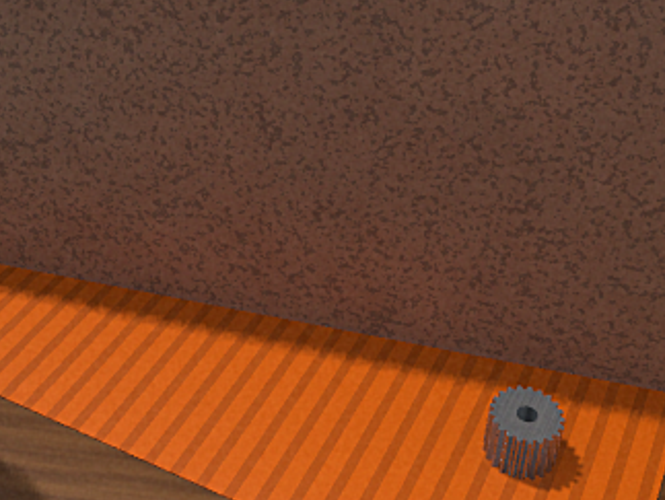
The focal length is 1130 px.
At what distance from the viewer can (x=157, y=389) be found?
39.7cm

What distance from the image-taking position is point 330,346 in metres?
0.417

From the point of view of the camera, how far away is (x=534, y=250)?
0.383 m

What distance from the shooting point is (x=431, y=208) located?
381 mm

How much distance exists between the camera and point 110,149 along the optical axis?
39.4 cm

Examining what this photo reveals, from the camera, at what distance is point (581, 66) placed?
33.6 centimetres

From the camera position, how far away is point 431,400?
401 millimetres

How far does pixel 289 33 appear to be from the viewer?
350 mm

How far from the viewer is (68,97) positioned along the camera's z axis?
1.259ft

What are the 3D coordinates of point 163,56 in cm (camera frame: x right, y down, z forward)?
(-5.5, -6.3, 36.5)
